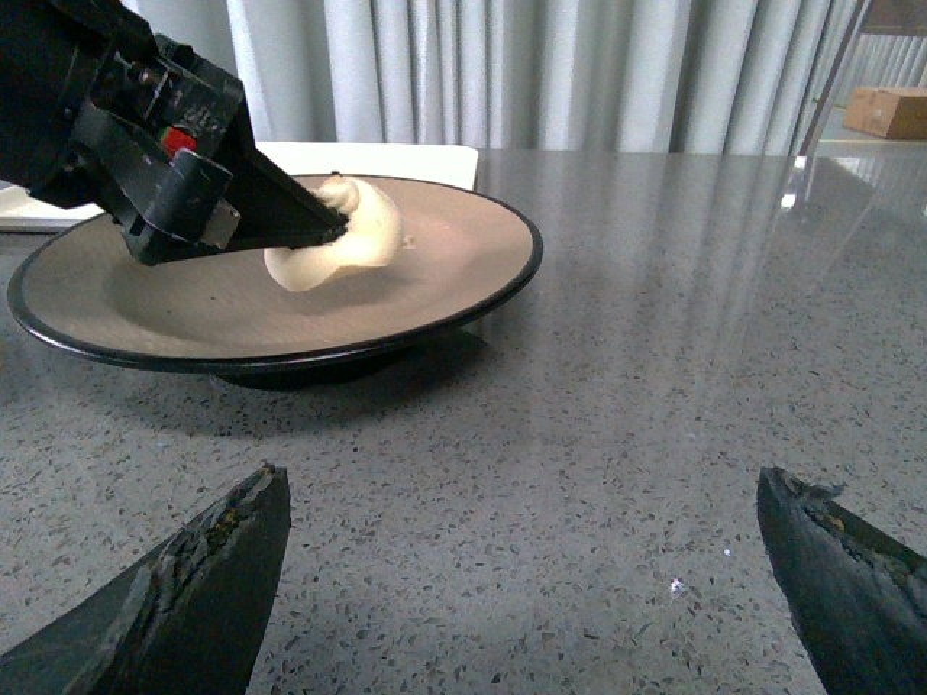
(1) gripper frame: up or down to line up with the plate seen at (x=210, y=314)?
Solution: Down.
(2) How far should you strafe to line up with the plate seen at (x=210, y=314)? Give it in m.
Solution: 0.127 m left.
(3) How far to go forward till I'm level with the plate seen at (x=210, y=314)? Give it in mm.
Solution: Approximately 165 mm.
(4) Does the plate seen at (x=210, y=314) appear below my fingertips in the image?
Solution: No.
